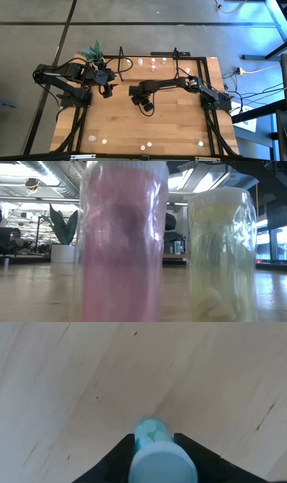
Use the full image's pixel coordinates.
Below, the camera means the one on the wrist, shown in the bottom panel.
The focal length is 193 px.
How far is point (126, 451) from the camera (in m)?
0.081
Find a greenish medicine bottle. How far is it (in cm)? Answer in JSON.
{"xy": [160, 466], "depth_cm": 6.8}
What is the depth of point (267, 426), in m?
0.129
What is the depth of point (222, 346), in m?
0.120
